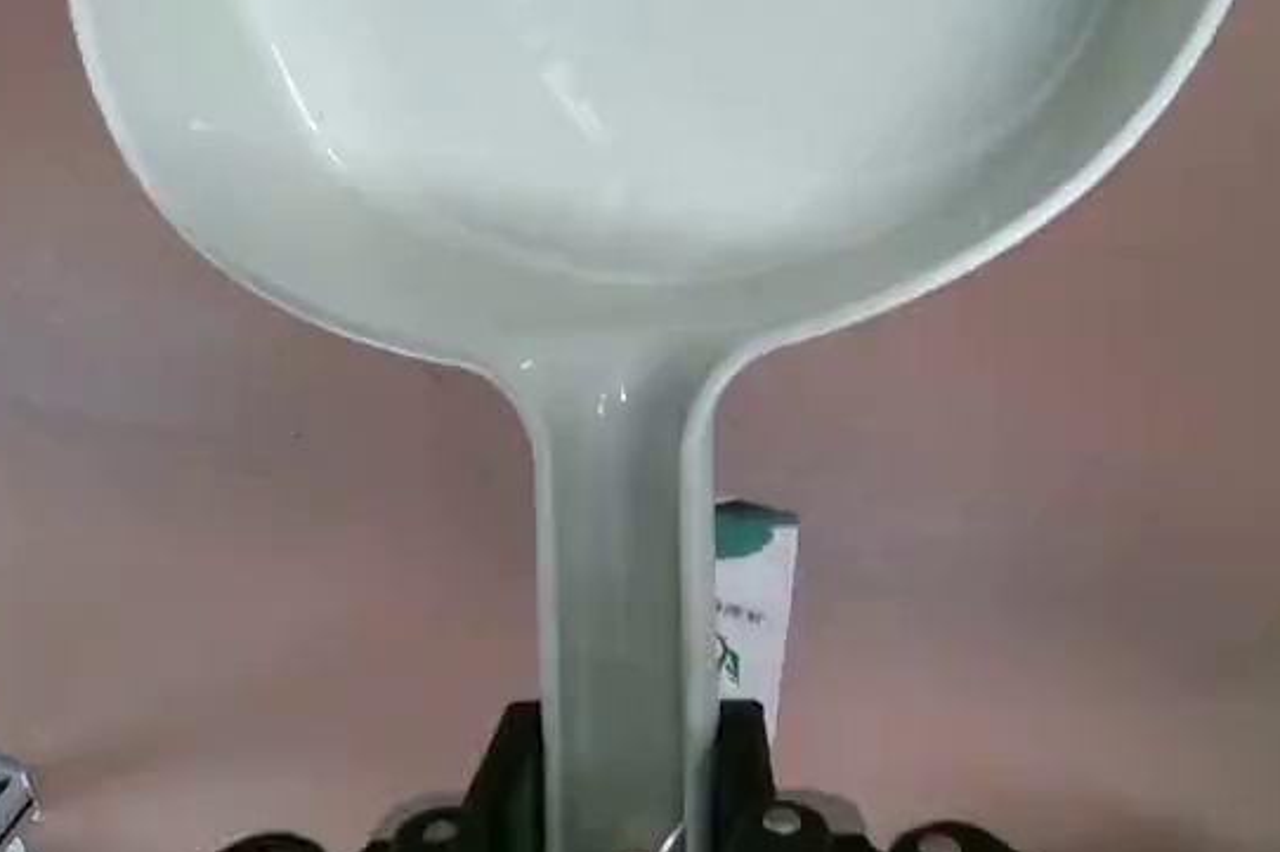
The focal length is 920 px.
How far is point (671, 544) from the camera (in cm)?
14.6
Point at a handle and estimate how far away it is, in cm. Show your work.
Pixel: (617, 418)
Edges: (615, 348), (641, 850)
Apparent size = sqrt((641 - 615)^2 + (850 - 348)^2) = 503 px
Physical size: about 7.9 cm
Distance = focal length * physical size / apparent size = 920 * 7.9 / 503 = 14.4 cm
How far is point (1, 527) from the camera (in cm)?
59.5
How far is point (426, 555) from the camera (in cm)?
57.2
